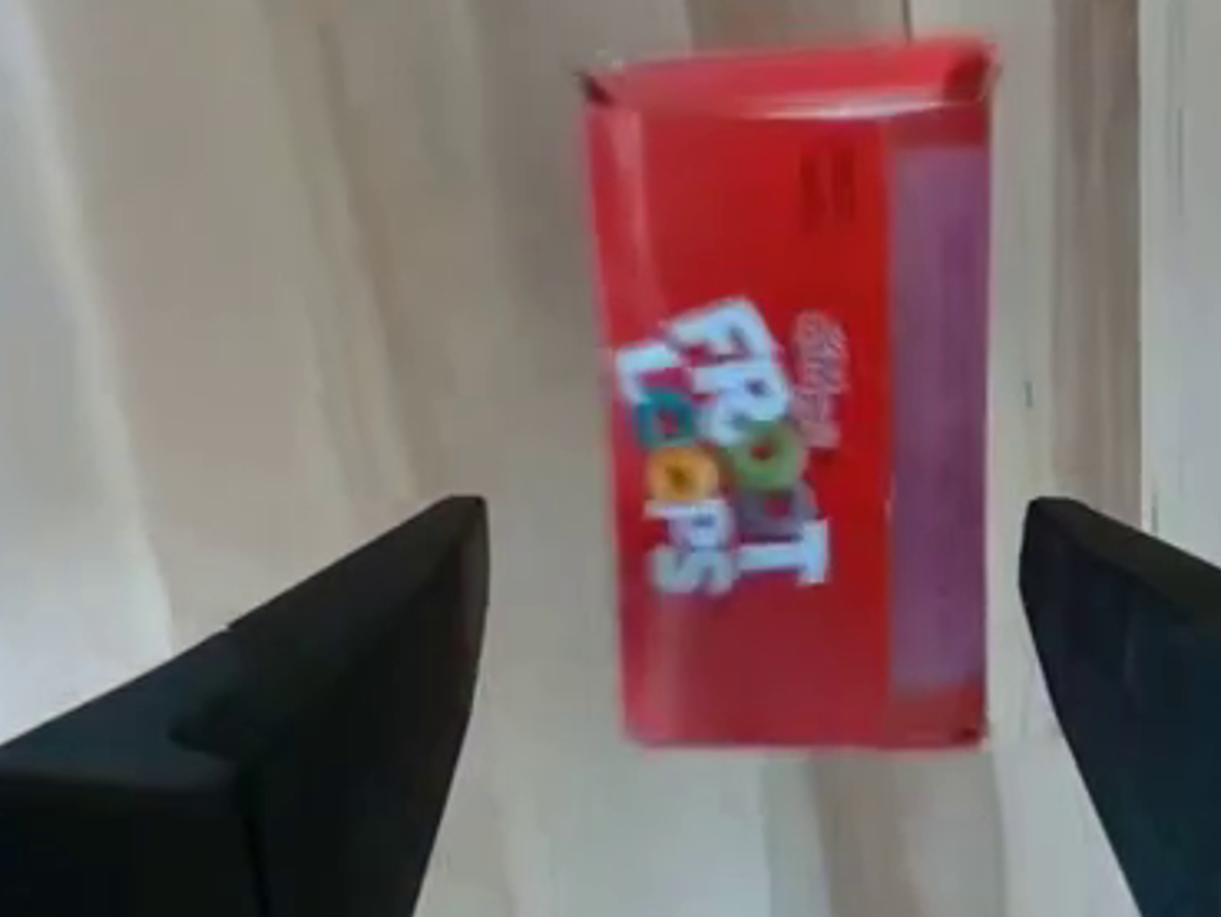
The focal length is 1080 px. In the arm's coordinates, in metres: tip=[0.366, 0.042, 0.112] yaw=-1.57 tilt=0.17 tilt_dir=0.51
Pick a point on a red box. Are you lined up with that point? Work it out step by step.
Red box: at (785, 160)
Spot straight below the gripper: (770, 550)
Error right in the image ≈ 0.001 m
Error up in the image ≈ 0.039 m
Image right, in the arm's axes = (cos(yaw), sin(yaw)) = (cos(-1.57), sin(-1.57)) = (0.001, -1.000)
Image up, in the arm's axes = (-sin(yaw), cos(yaw)) = (1.000, 0.001)
Move = error right · image right + error up · image up = 0.001 · (0.001, -1.000) + 0.039 · (1.000, 0.001) = (0.039, -0.001) m
New position = tip + move = (0.366, 0.042) + (0.039, -0.001) = (0.405, 0.041) m
Distance to move = √(0.039² + (-0.001)²) = 0.039 m
Lined up (within 0.02 m)? 0.039 ≥ 0.02, so no
